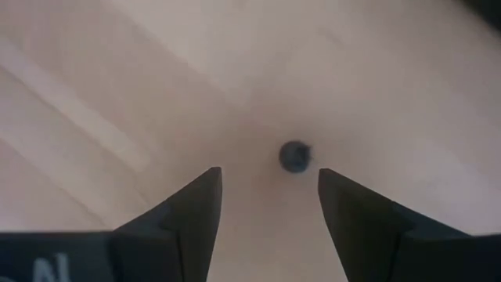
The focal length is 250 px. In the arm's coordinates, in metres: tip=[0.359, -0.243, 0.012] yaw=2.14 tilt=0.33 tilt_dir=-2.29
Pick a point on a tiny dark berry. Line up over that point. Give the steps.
Tiny dark berry: at (295, 157)
Going straight down, the gripper lands at: (273, 177)
Gap right in the image ≈ 0.010 m
Gap up in the image ≈ 0.010 m
Image right, in the arm's axes = (cos(yaw), sin(yaw)) = (cos(2.14), sin(2.14)) = (-0.539, 0.842)
Image up, in the arm's axes = (-sin(yaw), cos(yaw)) = (-0.842, -0.539)
Move = gap right × image right + gap up × image up = 0.010 × (-0.539, 0.842) + 0.010 × (-0.842, -0.539) = (-0.014, 0.003) m
New position = tip + move = (0.359, -0.243) + (-0.014, 0.003) = (0.345, -0.240) m
Length of the move = √((-0.014)² + 0.003²) = 0.014 m
Already lined up (within 0.02 m)? 0.014 < 0.02, so yes
